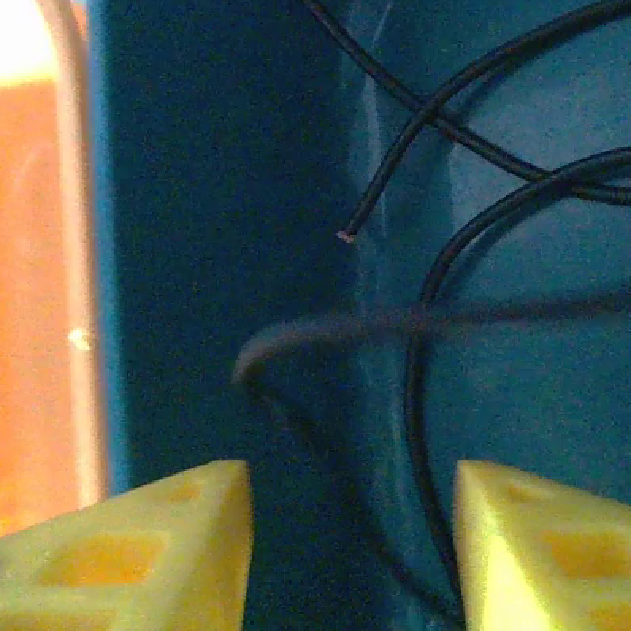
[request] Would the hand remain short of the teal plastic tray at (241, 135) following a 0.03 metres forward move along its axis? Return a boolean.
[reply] true
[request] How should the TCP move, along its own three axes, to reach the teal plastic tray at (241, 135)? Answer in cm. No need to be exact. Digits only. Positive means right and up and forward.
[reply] [-2, 4, 6]
